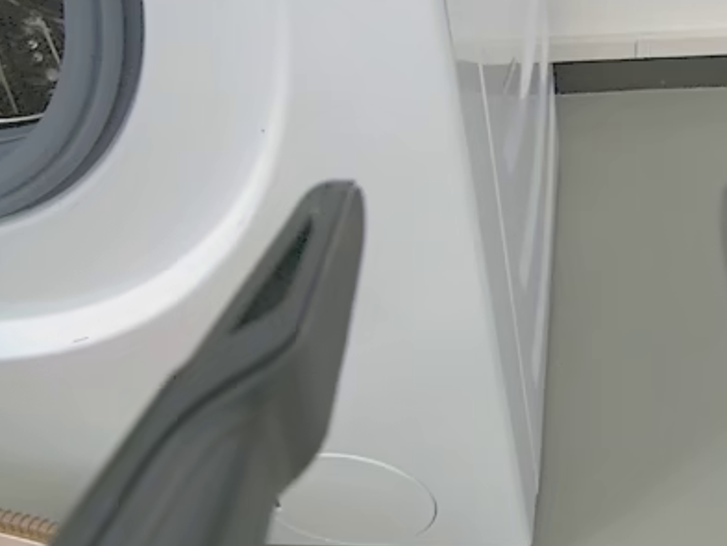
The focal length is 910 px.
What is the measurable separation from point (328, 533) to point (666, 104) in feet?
2.050

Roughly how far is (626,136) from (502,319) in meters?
0.552

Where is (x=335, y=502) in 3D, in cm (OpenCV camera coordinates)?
(-1.6, 14.4, 61.9)

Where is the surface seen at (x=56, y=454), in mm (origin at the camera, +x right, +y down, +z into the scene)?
(-189, 110, 631)

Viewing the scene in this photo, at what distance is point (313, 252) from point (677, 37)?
96.1cm

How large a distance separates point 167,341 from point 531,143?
0.320 m

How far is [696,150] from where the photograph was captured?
0.933 m

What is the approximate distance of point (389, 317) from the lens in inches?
18.96

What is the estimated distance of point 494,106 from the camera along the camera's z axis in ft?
1.565

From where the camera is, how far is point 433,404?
53.0 cm

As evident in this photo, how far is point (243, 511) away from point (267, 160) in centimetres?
35.2

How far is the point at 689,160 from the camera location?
922 mm

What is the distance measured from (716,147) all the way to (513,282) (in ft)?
1.632

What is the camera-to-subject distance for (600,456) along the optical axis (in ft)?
2.285

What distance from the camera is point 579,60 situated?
1008mm

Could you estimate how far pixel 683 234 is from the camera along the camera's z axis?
0.844m

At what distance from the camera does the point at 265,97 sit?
0.411 m

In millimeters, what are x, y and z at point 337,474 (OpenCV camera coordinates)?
(-14, 121, 593)
